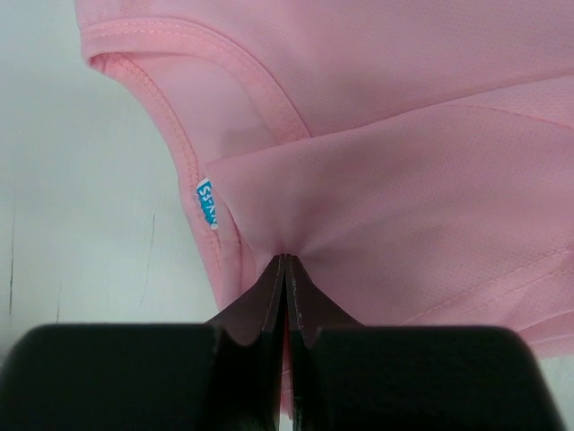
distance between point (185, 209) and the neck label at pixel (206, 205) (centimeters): 1.1
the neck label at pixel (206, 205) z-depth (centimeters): 15.4
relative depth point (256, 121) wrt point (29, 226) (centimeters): -6.7
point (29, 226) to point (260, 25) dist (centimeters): 18.5
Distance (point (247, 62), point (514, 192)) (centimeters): 11.3
